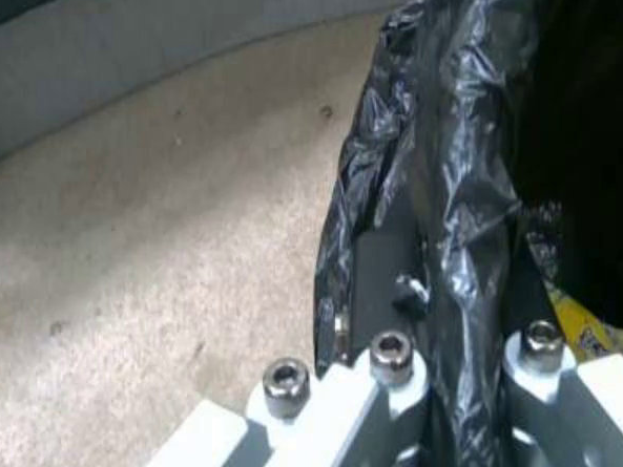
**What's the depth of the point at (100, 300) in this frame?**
About 51.0 centimeters

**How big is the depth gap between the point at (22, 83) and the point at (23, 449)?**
About 15.6 centimeters

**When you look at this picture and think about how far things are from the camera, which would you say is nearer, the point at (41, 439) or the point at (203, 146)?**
The point at (41, 439)

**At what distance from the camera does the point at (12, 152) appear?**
About 66.4 centimeters

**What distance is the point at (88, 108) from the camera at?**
About 66.0 centimeters

